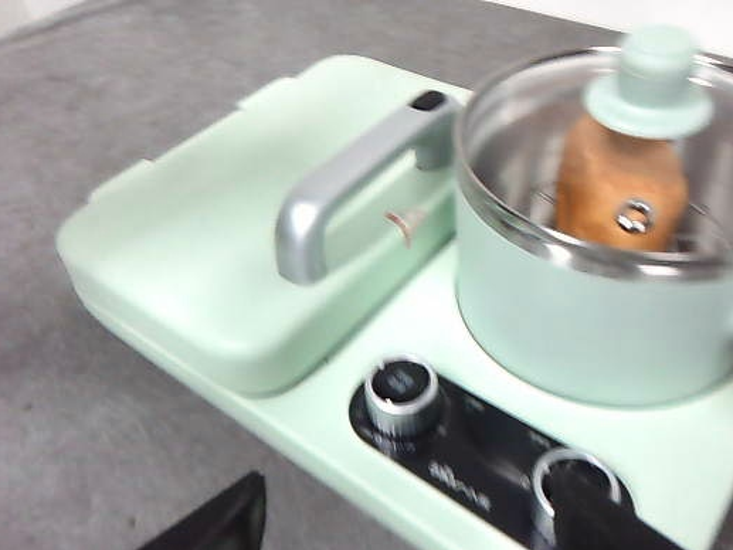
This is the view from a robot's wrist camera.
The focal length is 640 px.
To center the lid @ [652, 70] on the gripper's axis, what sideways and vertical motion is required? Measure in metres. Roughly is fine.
0.09 metres right, 0.08 metres up
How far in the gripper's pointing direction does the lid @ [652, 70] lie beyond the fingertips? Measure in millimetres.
approx. 158 millimetres
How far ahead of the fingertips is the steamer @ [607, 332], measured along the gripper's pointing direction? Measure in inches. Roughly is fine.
approx. 5 inches
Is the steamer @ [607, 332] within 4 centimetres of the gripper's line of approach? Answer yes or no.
no
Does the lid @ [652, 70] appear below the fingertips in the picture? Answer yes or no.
no
